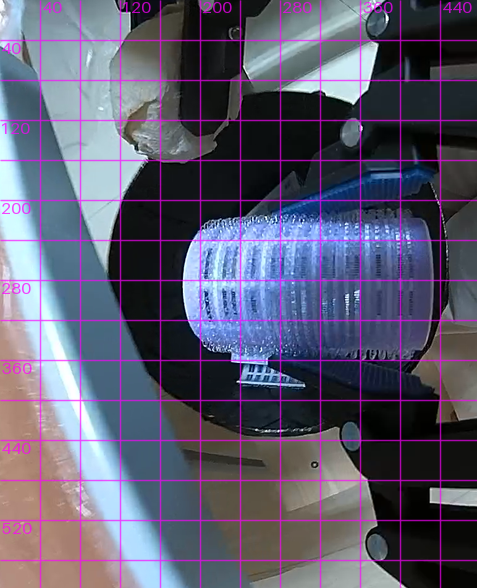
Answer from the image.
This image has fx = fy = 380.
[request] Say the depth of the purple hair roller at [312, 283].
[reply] 9.7 cm
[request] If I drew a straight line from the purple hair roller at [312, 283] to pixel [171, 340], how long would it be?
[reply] 19.4 cm
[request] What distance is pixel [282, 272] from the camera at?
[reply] 10.0 cm
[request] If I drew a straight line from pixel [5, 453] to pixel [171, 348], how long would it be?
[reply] 15.7 cm
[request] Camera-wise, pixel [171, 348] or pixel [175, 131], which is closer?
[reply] Pixel [175, 131]
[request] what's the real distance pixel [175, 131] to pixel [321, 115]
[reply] 17.1 cm
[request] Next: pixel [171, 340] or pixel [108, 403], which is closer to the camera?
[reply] Pixel [108, 403]
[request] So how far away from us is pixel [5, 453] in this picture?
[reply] 12.1 cm
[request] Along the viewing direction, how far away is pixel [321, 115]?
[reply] 24.7 cm
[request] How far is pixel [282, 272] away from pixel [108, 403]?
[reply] 6.0 cm
